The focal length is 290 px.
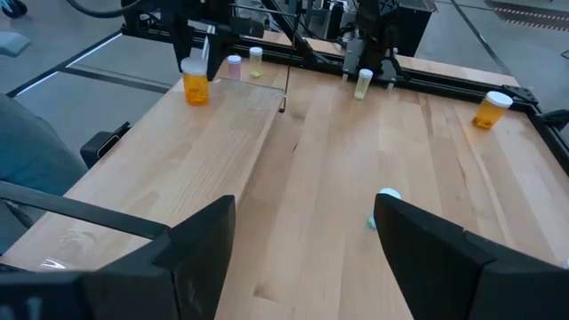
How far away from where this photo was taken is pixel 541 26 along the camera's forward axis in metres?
3.97

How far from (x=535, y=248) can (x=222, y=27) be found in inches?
20.97

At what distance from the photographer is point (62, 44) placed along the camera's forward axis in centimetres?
261.9

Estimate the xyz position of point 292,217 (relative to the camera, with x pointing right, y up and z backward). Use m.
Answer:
(0.011, -0.080, -0.397)

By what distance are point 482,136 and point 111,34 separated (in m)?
3.35

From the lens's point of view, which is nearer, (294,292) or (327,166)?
(294,292)

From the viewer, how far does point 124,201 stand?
1.101 feet

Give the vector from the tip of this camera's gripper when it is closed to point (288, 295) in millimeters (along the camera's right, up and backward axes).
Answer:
(-6, -135, -212)

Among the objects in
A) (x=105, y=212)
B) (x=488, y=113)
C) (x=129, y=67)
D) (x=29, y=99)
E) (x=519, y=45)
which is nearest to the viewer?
(x=105, y=212)

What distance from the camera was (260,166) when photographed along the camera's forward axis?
45.9cm

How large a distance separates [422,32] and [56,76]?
116.25 inches

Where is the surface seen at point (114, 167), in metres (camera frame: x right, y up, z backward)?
(-0.221, -0.011, -0.370)

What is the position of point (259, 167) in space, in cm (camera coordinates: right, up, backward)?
(-4.0, -1.3, -45.8)

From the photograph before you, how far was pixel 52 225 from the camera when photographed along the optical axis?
1.000ft

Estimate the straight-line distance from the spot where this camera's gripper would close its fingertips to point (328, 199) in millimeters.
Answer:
322

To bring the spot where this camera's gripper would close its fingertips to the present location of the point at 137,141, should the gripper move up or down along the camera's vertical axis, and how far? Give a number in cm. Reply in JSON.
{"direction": "up", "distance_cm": 4.4}

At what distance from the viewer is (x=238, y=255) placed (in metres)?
0.35

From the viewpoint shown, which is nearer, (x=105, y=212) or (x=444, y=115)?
(x=105, y=212)

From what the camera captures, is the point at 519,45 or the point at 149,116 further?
the point at 519,45

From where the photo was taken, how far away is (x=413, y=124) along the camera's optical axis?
0.58 meters

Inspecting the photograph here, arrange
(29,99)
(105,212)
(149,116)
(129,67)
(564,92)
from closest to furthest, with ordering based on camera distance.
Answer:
(105,212), (149,116), (29,99), (129,67), (564,92)

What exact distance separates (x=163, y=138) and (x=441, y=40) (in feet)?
12.39

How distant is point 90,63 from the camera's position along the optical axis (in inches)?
94.42

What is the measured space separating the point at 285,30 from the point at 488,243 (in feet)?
2.23

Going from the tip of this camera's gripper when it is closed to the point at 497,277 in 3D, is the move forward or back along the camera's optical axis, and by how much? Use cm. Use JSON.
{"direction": "back", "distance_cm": 5.4}

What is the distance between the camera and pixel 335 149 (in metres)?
0.51

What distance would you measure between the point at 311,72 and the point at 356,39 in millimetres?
127
